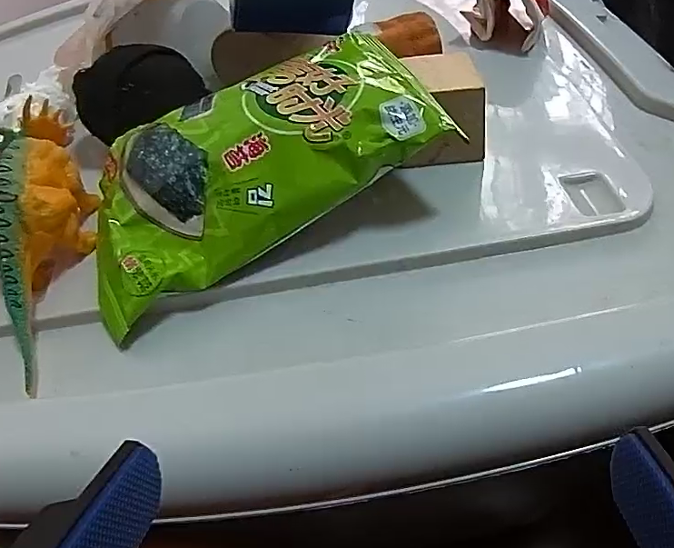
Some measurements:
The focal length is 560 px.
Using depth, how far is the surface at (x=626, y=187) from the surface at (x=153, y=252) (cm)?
~18.3cm
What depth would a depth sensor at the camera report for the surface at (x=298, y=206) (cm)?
~17.9cm
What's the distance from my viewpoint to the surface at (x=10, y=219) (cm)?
~17.4cm
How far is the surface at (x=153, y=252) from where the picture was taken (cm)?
~18.2cm
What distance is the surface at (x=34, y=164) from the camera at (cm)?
~19.1cm
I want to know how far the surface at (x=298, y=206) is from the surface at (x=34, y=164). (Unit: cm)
~10.8cm
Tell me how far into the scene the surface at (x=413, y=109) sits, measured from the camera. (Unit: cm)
~17.6cm
